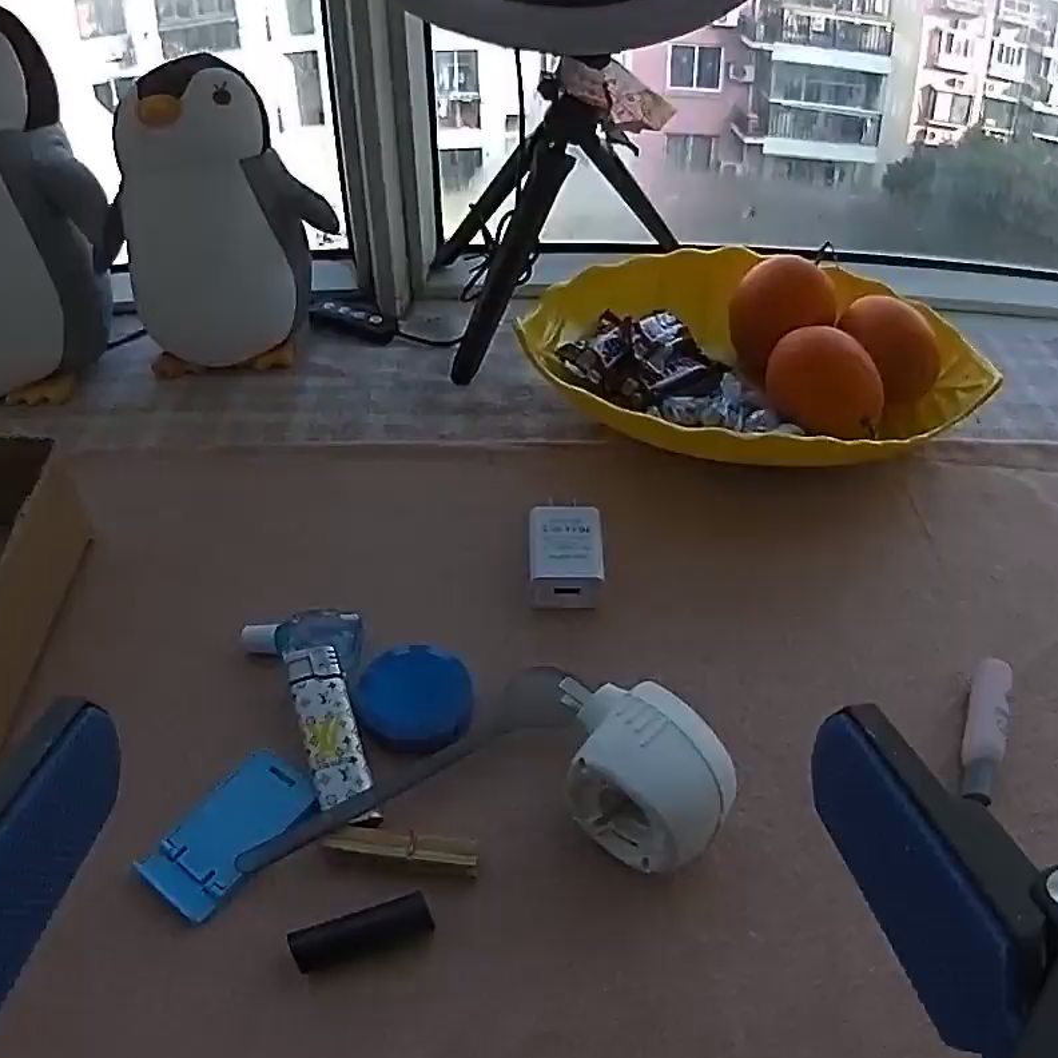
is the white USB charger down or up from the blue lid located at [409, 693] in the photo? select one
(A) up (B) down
(A) up
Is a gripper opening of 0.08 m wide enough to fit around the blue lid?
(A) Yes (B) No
(A) Yes
